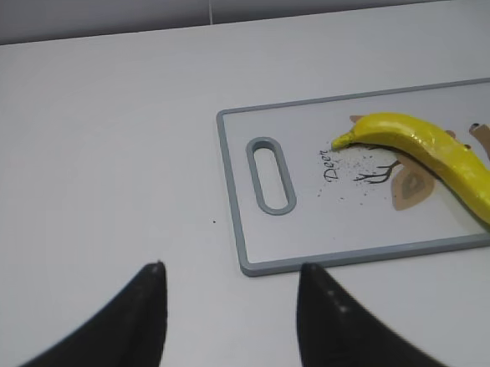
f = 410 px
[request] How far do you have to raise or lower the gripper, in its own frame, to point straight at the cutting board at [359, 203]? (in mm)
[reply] Down: 88 millimetres.
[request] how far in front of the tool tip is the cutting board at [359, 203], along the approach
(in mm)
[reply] About 276 millimetres.
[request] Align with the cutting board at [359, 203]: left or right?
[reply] Right.
